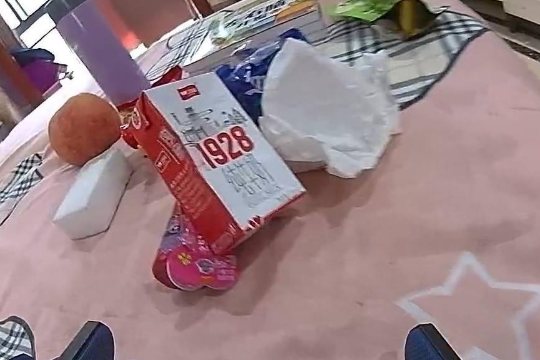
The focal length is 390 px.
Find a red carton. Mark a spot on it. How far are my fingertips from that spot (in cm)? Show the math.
Where the fingertips would meet: pixel (259, 324), depth: about 12.9 cm
Red carton: pixel (229, 182), depth: about 17.5 cm
Forward = object depth - fingertip depth = 17.5 - 12.9 = 4.6 cm
Right of the fingertips: about -1.4 cm
Down from the fingertips: about -5.3 cm
Distance = sqrt(forward^2 + right^2 + down^2) = sqrt(4.6^2 + (-1.4)^2 + (-5.3)^2) = 7.2 cm
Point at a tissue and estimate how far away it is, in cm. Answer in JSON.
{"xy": [329, 114], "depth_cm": 19.5}
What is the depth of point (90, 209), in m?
0.284
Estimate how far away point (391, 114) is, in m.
0.204
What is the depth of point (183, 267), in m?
0.181
